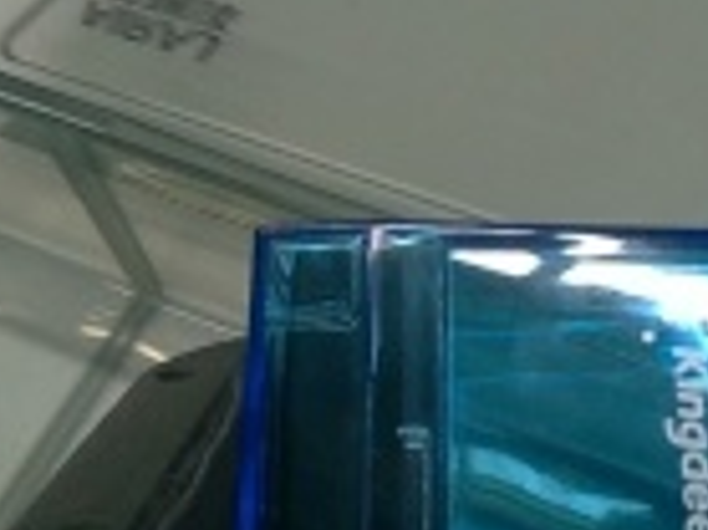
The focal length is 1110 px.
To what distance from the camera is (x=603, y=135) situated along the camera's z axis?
0.191 meters

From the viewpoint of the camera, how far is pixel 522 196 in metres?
0.186

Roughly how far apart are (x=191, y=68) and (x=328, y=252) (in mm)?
127

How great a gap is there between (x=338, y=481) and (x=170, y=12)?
0.156 m

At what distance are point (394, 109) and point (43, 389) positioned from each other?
0.247 ft

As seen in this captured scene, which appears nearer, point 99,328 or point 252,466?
point 252,466

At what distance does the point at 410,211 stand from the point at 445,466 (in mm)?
108

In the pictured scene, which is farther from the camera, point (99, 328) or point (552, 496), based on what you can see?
point (99, 328)

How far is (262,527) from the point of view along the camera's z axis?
3.10 inches

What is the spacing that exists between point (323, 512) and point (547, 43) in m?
0.144

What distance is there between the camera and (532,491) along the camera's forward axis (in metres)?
0.076

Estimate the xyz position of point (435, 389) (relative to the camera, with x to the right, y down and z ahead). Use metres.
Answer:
(0.006, 0.009, 0.081)

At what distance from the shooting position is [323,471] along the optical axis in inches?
3.14

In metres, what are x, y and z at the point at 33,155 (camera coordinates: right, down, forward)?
(-0.055, -0.019, 0.207)

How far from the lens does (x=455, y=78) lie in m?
0.202

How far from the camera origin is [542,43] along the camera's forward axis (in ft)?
0.671

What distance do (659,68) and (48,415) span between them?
4.72 inches

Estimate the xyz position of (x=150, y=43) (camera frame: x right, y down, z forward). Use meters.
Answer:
(-0.036, -0.040, 0.213)

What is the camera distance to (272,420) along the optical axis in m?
0.083

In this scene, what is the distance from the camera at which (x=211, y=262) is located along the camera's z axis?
0.573 ft
